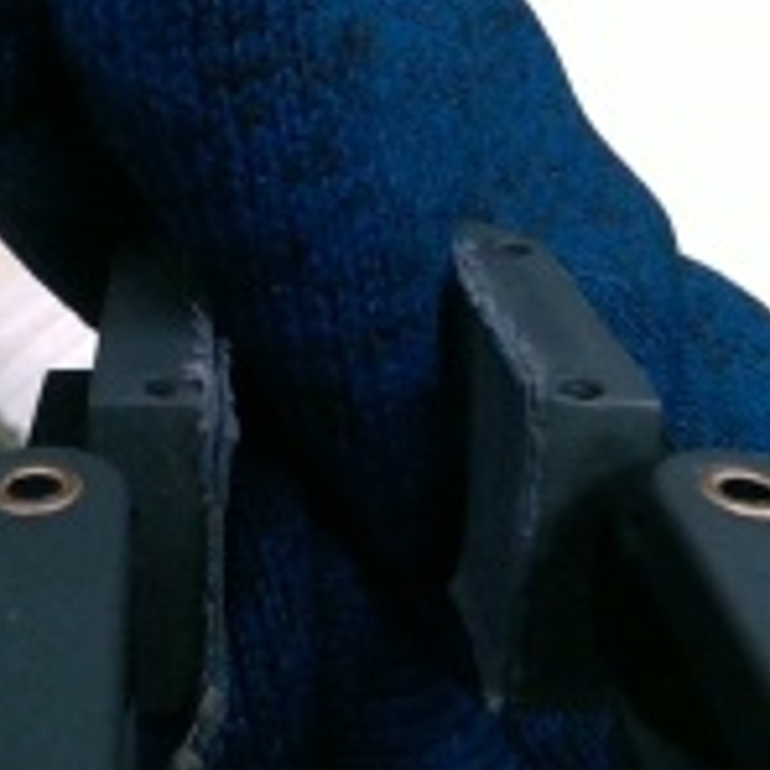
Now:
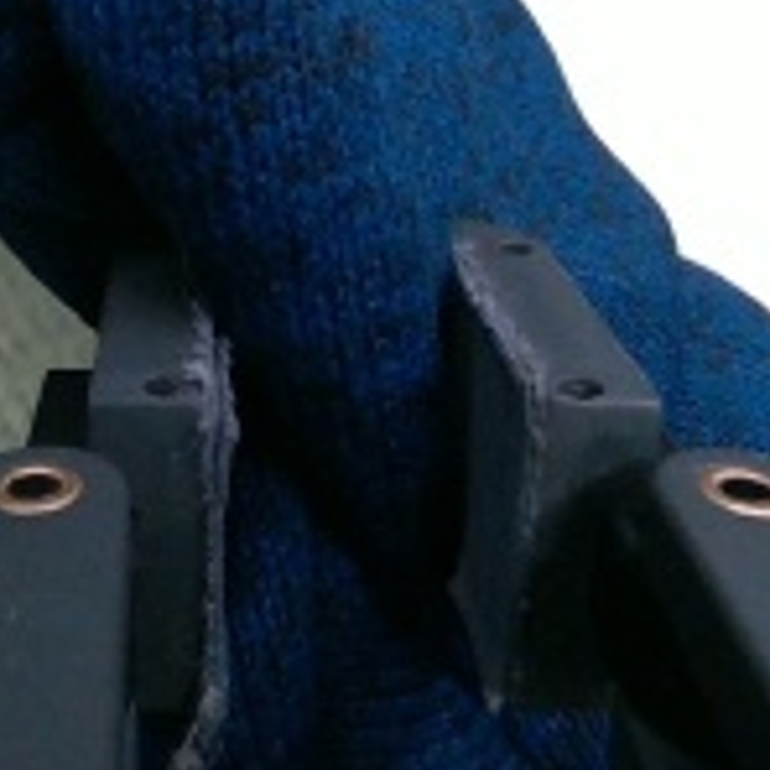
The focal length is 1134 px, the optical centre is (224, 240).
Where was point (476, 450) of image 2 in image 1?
on the gripper
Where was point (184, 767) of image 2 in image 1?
on the gripper
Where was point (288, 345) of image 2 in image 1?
on the gripper
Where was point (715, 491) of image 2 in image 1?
on the gripper
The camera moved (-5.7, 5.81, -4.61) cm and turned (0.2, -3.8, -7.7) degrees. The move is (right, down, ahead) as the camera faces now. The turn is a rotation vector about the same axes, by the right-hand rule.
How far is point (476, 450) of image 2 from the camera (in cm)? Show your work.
Match in image 1: it moves with the camera, so can't triangulate
Estimated depth ~ 8.6 cm
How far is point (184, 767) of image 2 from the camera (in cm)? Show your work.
Match in image 1: it moves with the camera, so can't triangulate
Estimated depth ~ 8.4 cm
